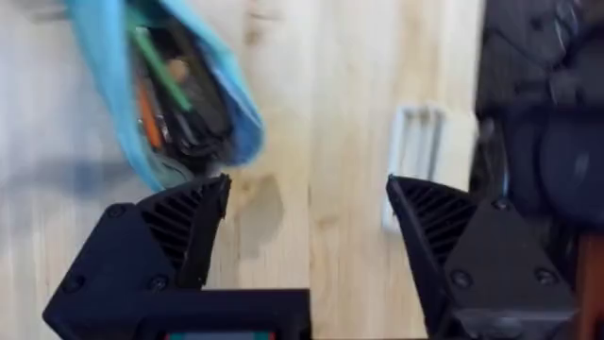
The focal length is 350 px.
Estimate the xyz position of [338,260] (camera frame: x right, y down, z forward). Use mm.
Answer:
(45, 131, 476)

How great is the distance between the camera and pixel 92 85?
32.2 centimetres

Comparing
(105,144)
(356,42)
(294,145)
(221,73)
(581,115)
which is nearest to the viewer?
(221,73)

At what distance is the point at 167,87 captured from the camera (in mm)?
326

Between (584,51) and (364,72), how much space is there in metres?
1.58

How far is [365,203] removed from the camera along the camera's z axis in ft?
1.63

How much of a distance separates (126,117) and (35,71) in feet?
0.34

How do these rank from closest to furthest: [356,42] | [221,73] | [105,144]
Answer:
[221,73] < [105,144] < [356,42]

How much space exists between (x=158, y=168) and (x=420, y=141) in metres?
0.36

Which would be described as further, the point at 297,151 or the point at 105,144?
the point at 297,151

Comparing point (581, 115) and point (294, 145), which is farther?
point (581, 115)

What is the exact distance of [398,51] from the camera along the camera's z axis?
507 millimetres

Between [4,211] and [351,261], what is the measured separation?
38.8 cm

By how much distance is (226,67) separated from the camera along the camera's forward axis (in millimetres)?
301

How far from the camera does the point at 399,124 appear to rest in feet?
1.68

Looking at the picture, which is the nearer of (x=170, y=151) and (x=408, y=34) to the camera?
(x=170, y=151)

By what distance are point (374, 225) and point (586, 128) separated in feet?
3.35

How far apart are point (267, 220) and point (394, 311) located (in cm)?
26.8

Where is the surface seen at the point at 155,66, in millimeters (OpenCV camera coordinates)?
(-139, -91, 318)

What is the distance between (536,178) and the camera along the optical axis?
1.23m

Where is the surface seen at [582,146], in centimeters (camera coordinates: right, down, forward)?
(89.1, -5.9, 111.0)

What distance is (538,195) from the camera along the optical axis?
48.12 inches

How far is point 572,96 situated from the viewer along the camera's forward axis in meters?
1.36
